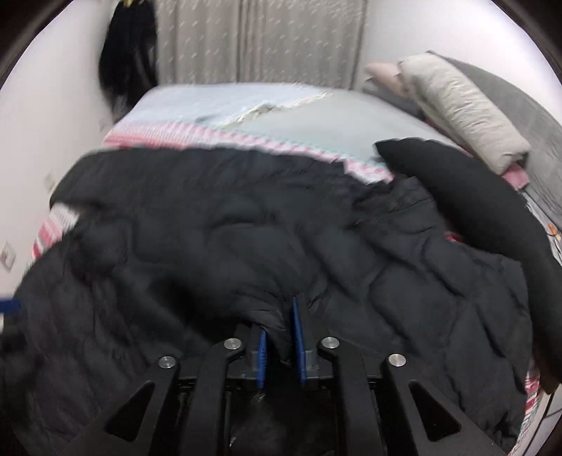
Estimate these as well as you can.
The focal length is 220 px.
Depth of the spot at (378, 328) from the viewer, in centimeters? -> The camera is 13.0 cm from the spot at (378, 328).
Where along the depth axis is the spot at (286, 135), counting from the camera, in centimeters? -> Looks like 38.6 cm.
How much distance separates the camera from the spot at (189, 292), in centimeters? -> Around 12.0 cm.
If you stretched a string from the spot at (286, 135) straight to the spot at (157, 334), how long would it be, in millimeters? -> Around 398 mm, point to point.
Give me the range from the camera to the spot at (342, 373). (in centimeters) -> Around 6.0 cm.
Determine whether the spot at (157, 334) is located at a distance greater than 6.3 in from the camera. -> No.
